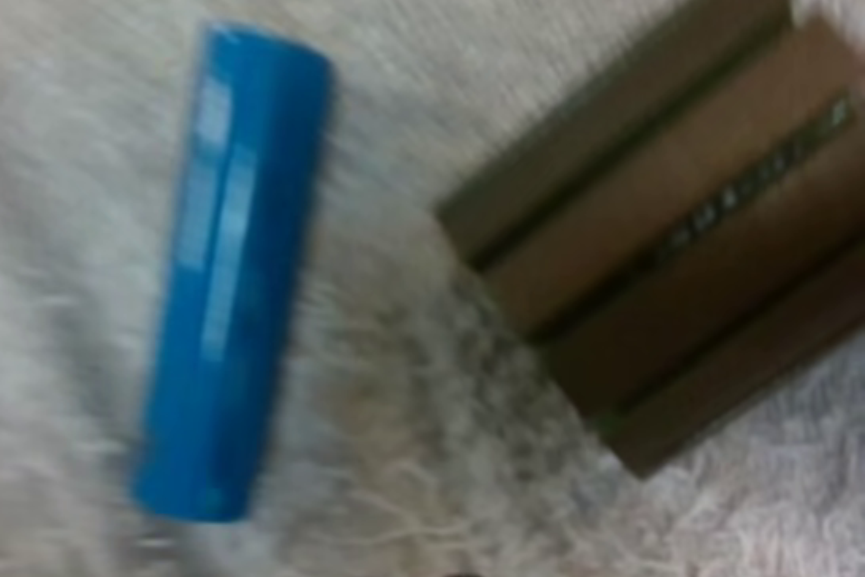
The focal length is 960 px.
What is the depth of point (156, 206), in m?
0.144
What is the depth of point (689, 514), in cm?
12.9
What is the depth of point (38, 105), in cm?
14.8
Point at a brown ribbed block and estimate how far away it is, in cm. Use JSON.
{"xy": [732, 18], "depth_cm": 9.3}
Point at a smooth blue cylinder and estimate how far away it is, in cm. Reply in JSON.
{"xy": [260, 105], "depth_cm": 12.5}
